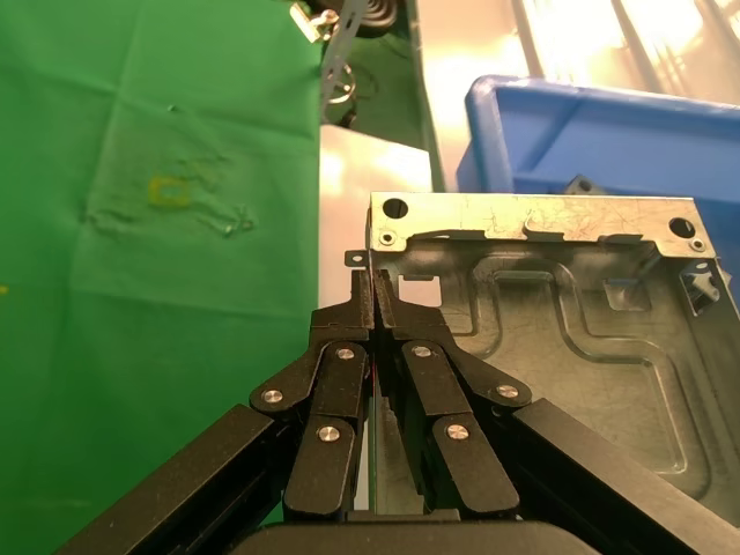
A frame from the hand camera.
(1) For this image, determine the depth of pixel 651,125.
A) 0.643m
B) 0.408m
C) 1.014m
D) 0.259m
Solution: B
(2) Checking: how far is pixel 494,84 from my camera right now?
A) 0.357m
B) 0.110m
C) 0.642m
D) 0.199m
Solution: A
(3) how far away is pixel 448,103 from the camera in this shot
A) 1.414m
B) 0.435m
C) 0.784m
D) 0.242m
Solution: B
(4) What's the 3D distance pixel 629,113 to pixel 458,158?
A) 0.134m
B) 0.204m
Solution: A
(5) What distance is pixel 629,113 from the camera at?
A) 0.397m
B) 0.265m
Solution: A
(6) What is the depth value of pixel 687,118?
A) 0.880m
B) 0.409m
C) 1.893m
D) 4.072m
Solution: B
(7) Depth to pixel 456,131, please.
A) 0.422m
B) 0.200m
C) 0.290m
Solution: A
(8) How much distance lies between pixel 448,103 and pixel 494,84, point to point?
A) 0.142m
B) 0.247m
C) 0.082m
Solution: C
